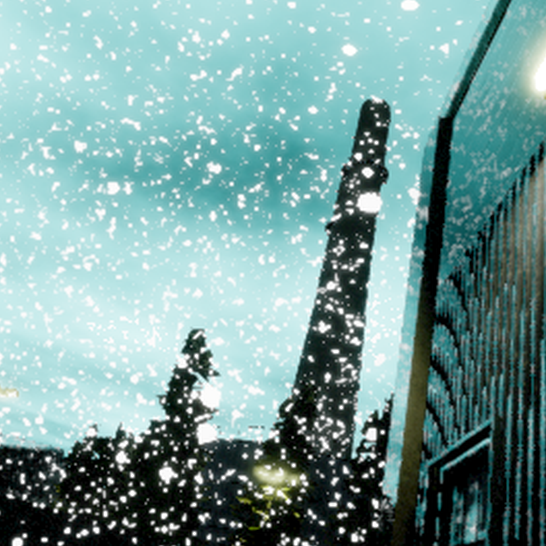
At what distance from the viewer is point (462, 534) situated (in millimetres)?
5354

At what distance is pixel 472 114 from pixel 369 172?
9.49ft

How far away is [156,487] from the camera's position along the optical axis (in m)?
44.5

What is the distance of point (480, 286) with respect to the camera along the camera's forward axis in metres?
5.76

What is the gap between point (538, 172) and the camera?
4.92 metres

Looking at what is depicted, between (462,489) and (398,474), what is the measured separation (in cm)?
95

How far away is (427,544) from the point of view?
223 inches

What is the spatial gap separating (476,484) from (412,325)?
2294mm

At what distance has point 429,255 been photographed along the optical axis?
7.53m

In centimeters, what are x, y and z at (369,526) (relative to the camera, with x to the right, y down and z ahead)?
(595, 1576, 4219)

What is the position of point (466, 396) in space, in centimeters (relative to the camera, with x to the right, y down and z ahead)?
(157, 99, 551)

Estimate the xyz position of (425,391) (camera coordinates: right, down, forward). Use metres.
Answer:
(1.53, 1.19, 6.80)

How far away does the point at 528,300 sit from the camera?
4581mm

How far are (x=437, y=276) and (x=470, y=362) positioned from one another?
6.49 ft

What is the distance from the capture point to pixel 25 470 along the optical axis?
44052 mm

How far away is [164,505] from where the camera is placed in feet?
145

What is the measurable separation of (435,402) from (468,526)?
1.38 m
